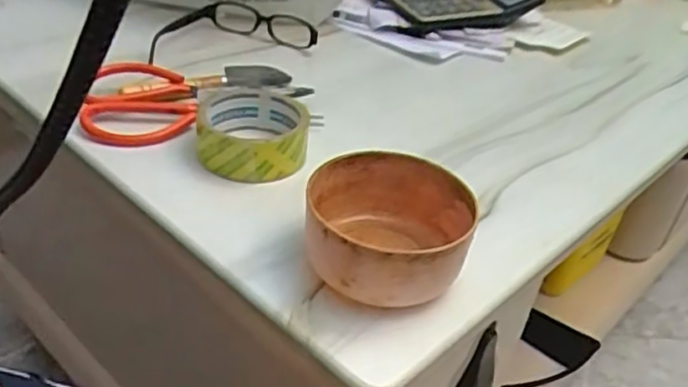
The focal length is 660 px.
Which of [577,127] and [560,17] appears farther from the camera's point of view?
[560,17]

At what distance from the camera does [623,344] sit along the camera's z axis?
1106 mm

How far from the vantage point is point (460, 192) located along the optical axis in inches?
17.50

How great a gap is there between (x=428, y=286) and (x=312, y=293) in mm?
77

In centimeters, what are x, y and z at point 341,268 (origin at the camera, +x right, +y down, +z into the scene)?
(-0.1, 4.5, 39.7)

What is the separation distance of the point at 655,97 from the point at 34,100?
629 millimetres

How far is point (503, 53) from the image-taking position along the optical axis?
0.797 meters

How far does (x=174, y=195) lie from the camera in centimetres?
48.5

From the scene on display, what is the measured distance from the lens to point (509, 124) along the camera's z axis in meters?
0.639

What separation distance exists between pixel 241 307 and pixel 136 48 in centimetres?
38.2

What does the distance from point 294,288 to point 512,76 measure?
43.5cm

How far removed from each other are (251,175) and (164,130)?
0.105 metres

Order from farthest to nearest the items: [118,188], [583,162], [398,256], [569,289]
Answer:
1. [569,289]
2. [583,162]
3. [118,188]
4. [398,256]

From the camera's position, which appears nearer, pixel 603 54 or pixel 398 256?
pixel 398 256

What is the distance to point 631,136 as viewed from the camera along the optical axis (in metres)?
0.639

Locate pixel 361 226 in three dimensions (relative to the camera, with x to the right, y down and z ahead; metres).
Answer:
(0.013, 0.024, 0.482)

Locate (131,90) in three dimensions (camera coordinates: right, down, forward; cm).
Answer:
(-18.6, -9.0, 57.6)

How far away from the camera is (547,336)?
83.9 cm

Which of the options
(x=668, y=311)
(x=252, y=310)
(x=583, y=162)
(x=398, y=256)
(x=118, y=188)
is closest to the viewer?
(x=398, y=256)

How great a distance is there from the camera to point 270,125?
1.925ft

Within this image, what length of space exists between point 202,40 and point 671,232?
84.9 cm

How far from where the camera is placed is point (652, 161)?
61.7cm
